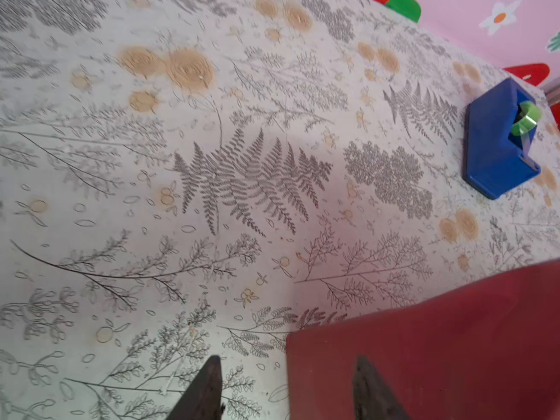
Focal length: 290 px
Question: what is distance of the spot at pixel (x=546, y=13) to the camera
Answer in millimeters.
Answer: 501 millimeters

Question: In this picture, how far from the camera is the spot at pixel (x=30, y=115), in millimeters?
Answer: 210 millimeters

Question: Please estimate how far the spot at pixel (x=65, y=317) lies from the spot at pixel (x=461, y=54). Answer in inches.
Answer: 26.2 inches

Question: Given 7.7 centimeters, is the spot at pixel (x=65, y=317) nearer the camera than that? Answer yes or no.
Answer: No

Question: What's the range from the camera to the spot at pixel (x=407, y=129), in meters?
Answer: 0.378 meters

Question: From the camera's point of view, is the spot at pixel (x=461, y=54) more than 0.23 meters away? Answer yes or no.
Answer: Yes

